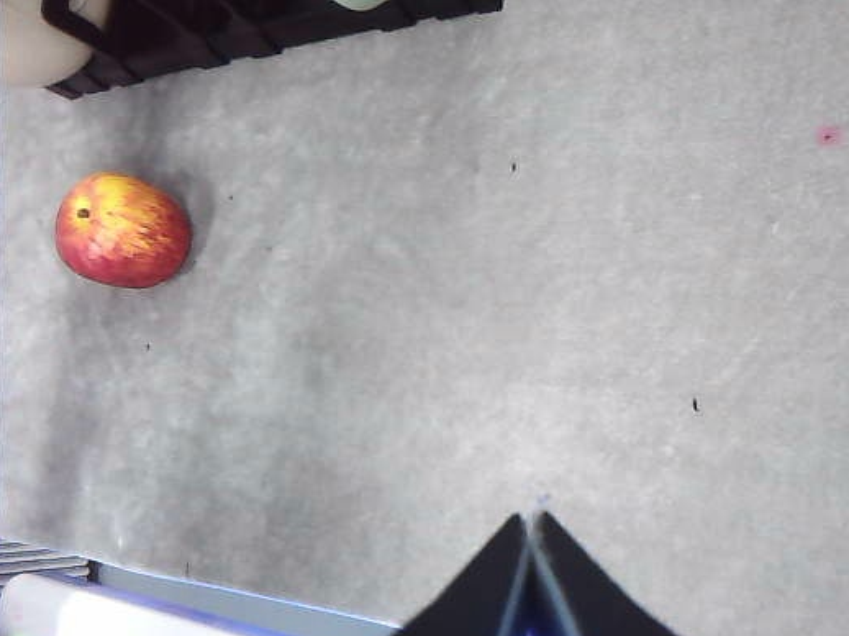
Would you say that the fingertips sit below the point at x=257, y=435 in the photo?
Yes.
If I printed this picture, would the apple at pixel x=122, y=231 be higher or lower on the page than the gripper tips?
The apple at pixel x=122, y=231 is higher in the picture.
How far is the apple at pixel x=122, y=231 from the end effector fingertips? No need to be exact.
The Euclidean distance from the gripper fingertips to the apple at pixel x=122, y=231 is 0.43m.
